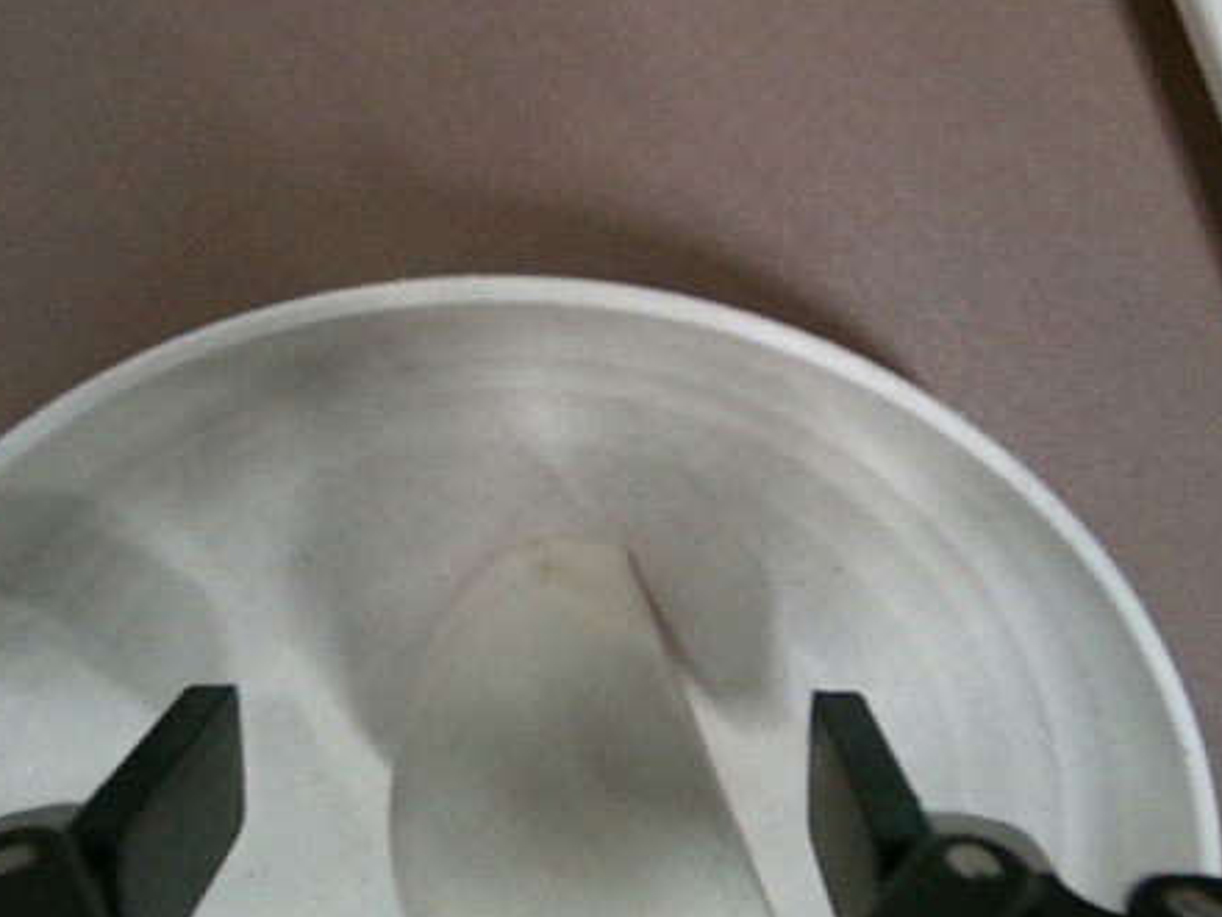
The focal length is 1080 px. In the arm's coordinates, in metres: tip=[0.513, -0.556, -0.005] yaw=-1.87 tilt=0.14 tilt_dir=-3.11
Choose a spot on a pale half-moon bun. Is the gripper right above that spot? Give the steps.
Pale half-moon bun: pixel (559, 793)
Going straight down, the gripper lands at: (524, 763)
Gap right in the picture ≈ 0.004 m
Gap up in the picture ≈ 0.016 m (as if seen from straight overhead; perspective puts the point's pixel below the landing spot)
Picture right, in the arm's axes = (cos(yaw), sin(yaw)) = (cos(-1.87), sin(-1.87)) = (-0.295, -0.956)
Picture up, in the arm's axes = (-sin(yaw), cos(yaw)) = (0.956, -0.295)
Move = gap right × picture right + gap up × picture up = 0.004 × (-0.295, -0.956) + 0.016 × (0.956, -0.295) = (0.014, -0.009) m
Target = tip + move = (0.513, -0.556) + (0.014, -0.009) = (0.527, -0.565) m
Length of the move = √(0.014² + (-0.009)²) = 0.017 m
Lined up (within 0.02 m)? 0.017 < 0.02, so yes
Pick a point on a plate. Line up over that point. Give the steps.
Plate: pixel (392, 401)
Going straight down, the gripper lands at: (524, 763)
Gap right in the picture ≈ -0.016 m
Gap up in the picture ≈ 0.059 m
Picture right, in the arm's axes = (cos(yaw), sin(yaw)) = (cos(-1.87), sin(-1.87)) = (-0.295, -0.956)
Picture up, in the arm's axes = (-sin(yaw), cos(yaw)) = (0.956, -0.295)
Move = gap right × picture right + gap up × picture up = -0.016 × (-0.295, -0.956) + 0.059 × (0.956, -0.295) = (0.061, -0.002) m
Target = tip + move = (0.513, -0.556) + (0.061, -0.002) = (0.574, -0.558) m
Length of the move = √(0.061² + (-0.002)²) = 0.061 m
Lined up before moving (within 0.02 m)? 0.061 ≥ 0.02, so no
